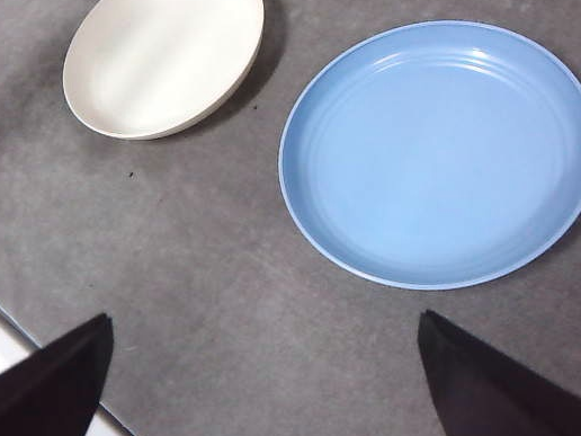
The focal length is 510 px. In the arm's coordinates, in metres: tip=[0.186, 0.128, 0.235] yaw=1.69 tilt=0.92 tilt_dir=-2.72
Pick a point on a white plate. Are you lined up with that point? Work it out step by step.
White plate: at (164, 47)
Spot straight below the gripper: (394, 421)
Gap right in the image ≈ -0.173 m
Gap up in the image ≈ 0.327 m
Image right, in the arm's axes = (cos(yaw), sin(yaw)) = (cos(1.69), sin(1.69)) = (-0.119, 0.993)
Image up, in the arm's axes = (-sin(yaw), cos(yaw)) = (-0.993, -0.119)
Move = gap right · image right + gap up · image up = -0.173 · (-0.119, 0.993) + 0.327 · (-0.993, -0.119) = (-0.304, -0.211) m
New position = tip + move = (0.186, 0.128) + (-0.304, -0.211) = (-0.118, -0.083) m
Length of the move = √((-0.304)² + (-0.211)²) = 0.370 m
Lined up (within 0.02 m)? 0.370 ≥ 0.02, so no
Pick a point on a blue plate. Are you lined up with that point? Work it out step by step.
Blue plate: at (440, 147)
Spot straight below the gripper: (394, 421)
Gap right in the image ≈ 0.052 m
Gap up in the image ≈ 0.174 m
Image right, in the arm's axes = (cos(yaw), sin(yaw)) = (cos(1.69), sin(1.69)) = (-0.119, 0.993)
Image up, in the arm's axes = (-sin(yaw), cos(yaw)) = (-0.993, -0.119)
Move = gap right · image right + gap up · image up = 0.052 · (-0.119, 0.993) + 0.174 · (-0.993, -0.119) = (-0.179, 0.031) m
New position = tip + move = (0.186, 0.128) + (-0.179, 0.031) = (0.007, 0.159) m
Length of the move = √((-0.179)² + 0.031²) = 0.182 m
Lined up (within 0.02 m)? 0.182 ≥ 0.02, so no
